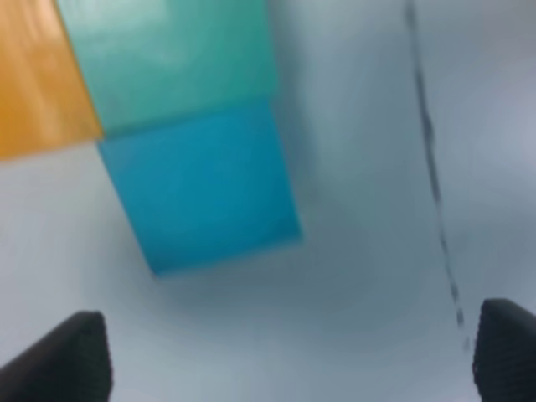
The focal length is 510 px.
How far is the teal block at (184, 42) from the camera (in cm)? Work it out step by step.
Actual size ≈ 4.1 cm
Edge pixels: (80, 69), (267, 22)
Size in the image = √((267 − 80)² + (69 − 22)²) = 193 px
Distance = focal length × actual size ÷ size in the image = 510 × 4.1 ÷ 193 = 10.8 cm
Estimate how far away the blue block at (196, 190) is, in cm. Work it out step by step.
Actual size ≈ 3.9 cm
Edge pixels: (124, 209), (284, 169)
Size in the image = √((284 − 124)² + (209 − 169)²) = 165 px
Distance = focal length × actual size ÷ size in the image = 510 × 3.9 ÷ 165 = 12.1 cm
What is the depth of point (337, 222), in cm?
15.1
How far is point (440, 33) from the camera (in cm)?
13.5
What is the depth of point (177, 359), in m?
0.161
